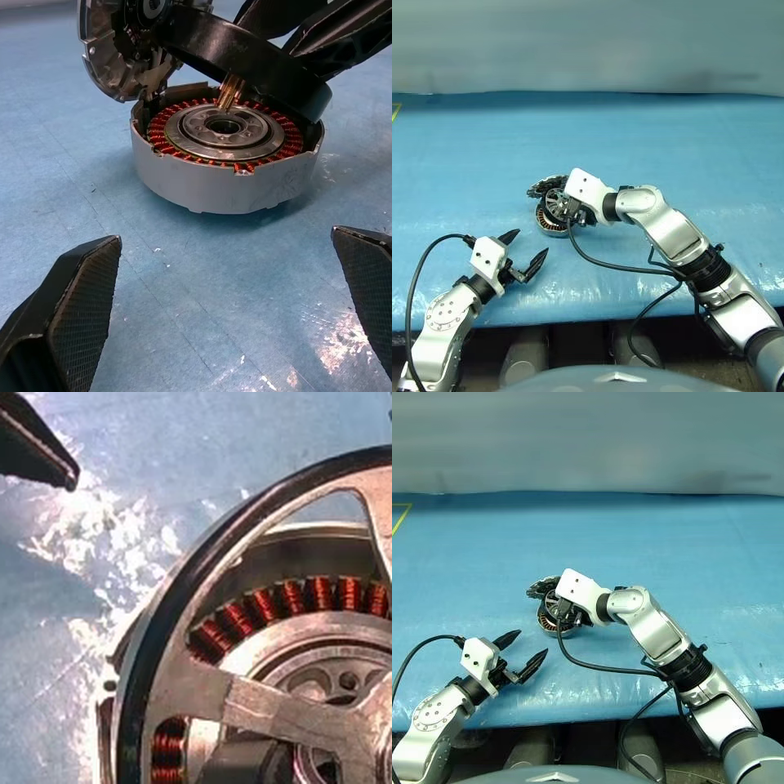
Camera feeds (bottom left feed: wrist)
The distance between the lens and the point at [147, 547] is 7.7in.
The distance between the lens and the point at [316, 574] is 4.4in.
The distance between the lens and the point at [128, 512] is 7.9in.
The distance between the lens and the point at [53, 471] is 6.6in.
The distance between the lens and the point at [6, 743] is 6.5in.
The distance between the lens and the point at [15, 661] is 6.9in.
